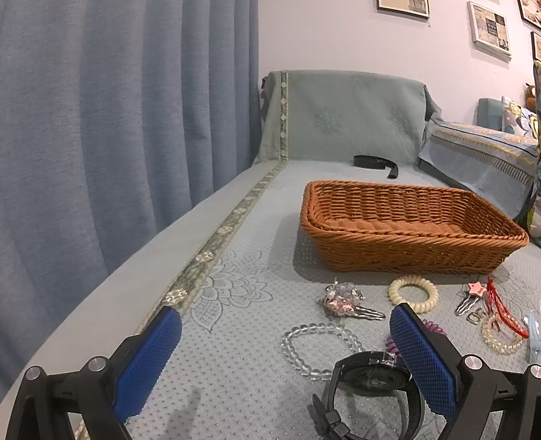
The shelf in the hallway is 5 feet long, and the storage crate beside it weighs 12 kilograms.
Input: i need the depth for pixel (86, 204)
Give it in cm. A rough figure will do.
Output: Roughly 36 centimetres
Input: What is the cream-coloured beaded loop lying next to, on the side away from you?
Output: The wicker basket.
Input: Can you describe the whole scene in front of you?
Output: A light patterned cloth covers a long surface that holds a brown wicker basket, with beaded loops, hair clips and a glossy black band-like object in front of it. A blue-grey curtain hangs on the left, and framed pictures are on the pale wall at the back. Your two gripper fingers with blue pads reach in from the bottom of the view.
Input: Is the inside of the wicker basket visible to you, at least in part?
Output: Yes, partly.
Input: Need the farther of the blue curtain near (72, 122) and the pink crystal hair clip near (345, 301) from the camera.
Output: The blue curtain
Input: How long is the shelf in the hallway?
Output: The shelf in the hallway is 5 feet long.
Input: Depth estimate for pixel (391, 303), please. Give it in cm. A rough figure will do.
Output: Roughly 23 centimetres
